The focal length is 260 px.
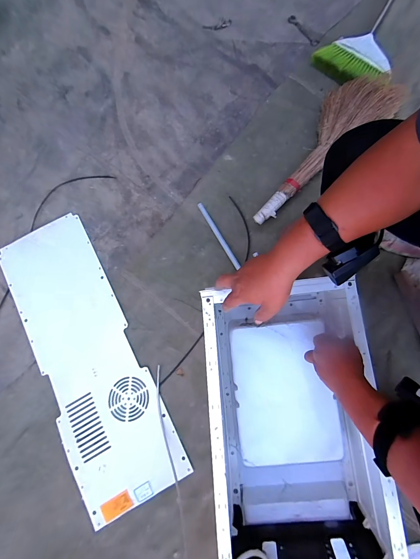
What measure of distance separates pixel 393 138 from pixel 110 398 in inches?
34.63

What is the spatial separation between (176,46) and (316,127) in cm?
61.8

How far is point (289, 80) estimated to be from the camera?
79.4 centimetres

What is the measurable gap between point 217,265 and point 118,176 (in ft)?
1.527

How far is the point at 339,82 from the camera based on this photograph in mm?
738

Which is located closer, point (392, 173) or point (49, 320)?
point (392, 173)

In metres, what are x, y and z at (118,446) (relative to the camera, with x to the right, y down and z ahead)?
(-0.243, 0.449, 0.782)

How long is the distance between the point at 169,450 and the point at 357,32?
147.5cm

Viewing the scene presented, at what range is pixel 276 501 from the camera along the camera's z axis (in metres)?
0.644

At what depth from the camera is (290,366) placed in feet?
1.929

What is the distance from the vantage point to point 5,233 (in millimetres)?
916

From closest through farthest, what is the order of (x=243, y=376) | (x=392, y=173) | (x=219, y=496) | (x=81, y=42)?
(x=392, y=173)
(x=219, y=496)
(x=243, y=376)
(x=81, y=42)

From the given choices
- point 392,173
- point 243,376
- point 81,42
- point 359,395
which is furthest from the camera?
point 81,42

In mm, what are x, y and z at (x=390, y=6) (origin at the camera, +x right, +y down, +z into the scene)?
(624, -949, 737)

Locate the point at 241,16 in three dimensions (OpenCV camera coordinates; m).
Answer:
(0.119, -0.974, 0.840)

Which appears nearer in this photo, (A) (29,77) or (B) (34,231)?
(B) (34,231)

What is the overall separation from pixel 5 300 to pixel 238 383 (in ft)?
2.602

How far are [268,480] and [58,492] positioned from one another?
574 mm

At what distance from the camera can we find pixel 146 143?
34.08 inches

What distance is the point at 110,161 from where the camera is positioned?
888 millimetres

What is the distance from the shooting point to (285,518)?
622mm

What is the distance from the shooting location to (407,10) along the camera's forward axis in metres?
0.731

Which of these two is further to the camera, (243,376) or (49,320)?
(49,320)
